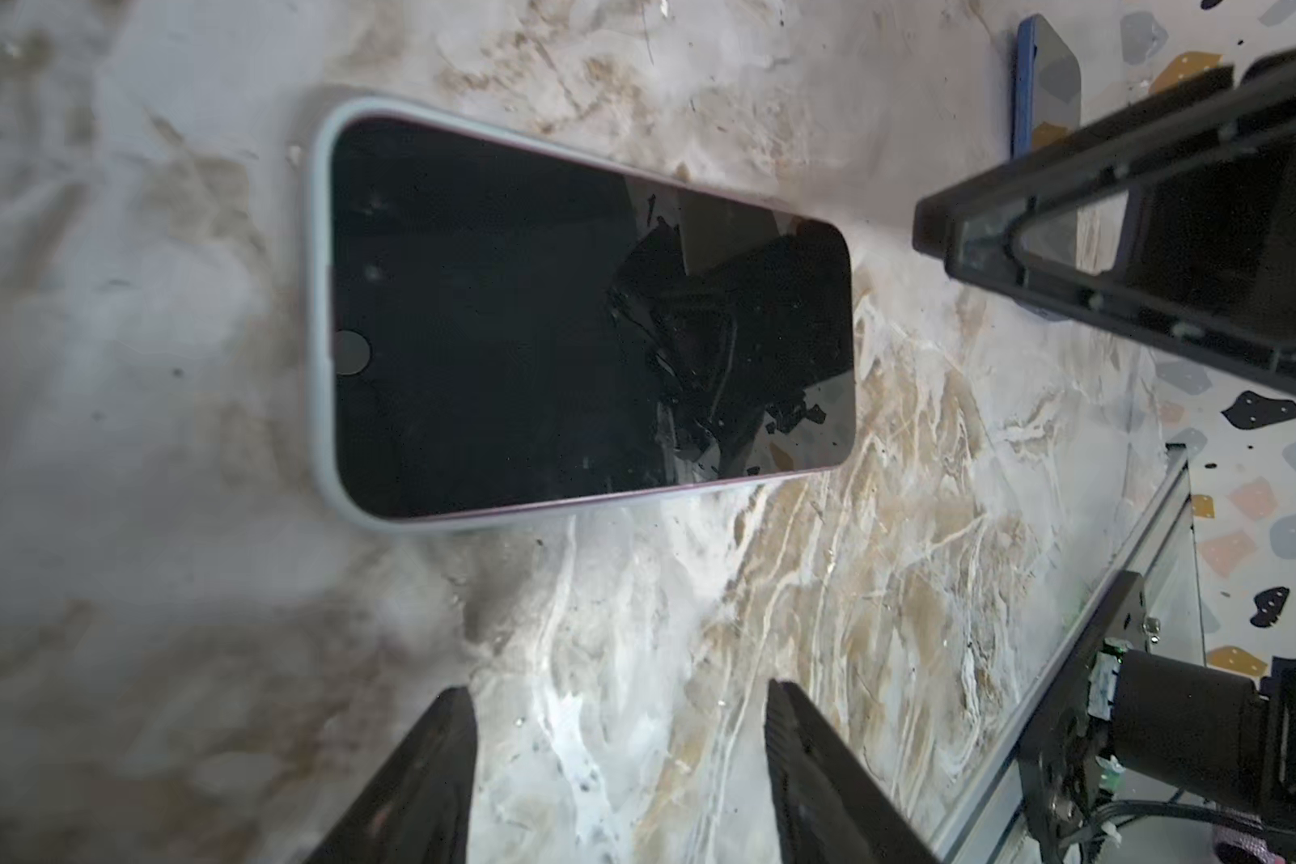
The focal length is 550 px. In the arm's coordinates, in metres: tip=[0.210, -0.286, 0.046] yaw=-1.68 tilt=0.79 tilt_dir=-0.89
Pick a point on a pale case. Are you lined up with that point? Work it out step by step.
Pale case: at (317, 302)
Spot straight below the gripper: (521, 656)
Error right in the image ≈ -0.043 m
Error up in the image ≈ 0.070 m
Image right, in the arm's axes = (cos(yaw), sin(yaw)) = (cos(-1.68), sin(-1.68)) = (-0.109, -0.994)
Image up, in the arm's axes = (-sin(yaw), cos(yaw)) = (0.994, -0.109)
Move = error right × image right + error up × image up = -0.043 × (-0.109, -0.994) + 0.070 × (0.994, -0.109) = (0.074, 0.035) m
New position = tip + move = (0.210, -0.286) + (0.074, 0.035) = (0.284, -0.251) m
Distance to move = √(0.074² + 0.035²) = 0.082 m
Lined up (within 0.02 m)? 0.082 ≥ 0.02, so no
